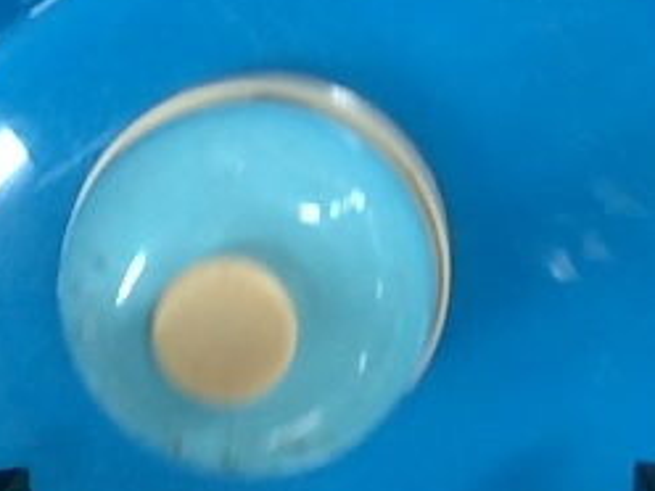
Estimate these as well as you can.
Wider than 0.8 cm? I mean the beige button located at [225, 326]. Yes
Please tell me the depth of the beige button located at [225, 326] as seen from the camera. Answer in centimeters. 14.1 cm from the camera.
